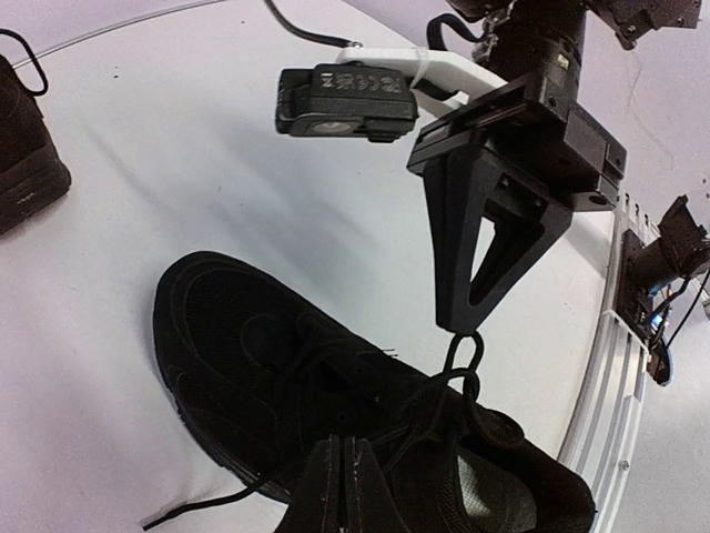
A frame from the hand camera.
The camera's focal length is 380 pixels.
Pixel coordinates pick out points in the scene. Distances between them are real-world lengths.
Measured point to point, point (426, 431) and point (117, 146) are 329 mm apart.
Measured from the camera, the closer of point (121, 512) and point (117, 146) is point (121, 512).
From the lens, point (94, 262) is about 231 mm away.
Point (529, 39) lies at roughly 148 mm from the camera.
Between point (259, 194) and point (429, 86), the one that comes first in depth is point (429, 86).
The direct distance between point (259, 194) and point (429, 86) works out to 192 mm.
